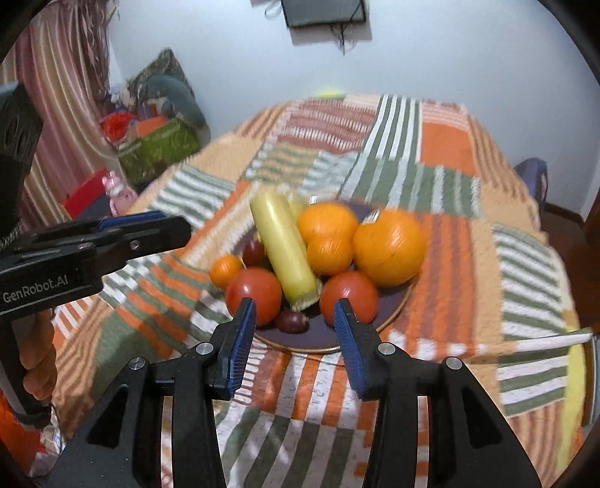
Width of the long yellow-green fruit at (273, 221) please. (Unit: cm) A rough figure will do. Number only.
3
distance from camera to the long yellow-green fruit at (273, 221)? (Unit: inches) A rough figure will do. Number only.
8
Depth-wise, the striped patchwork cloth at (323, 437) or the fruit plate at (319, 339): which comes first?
striped patchwork cloth
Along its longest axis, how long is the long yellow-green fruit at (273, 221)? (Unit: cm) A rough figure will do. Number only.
11
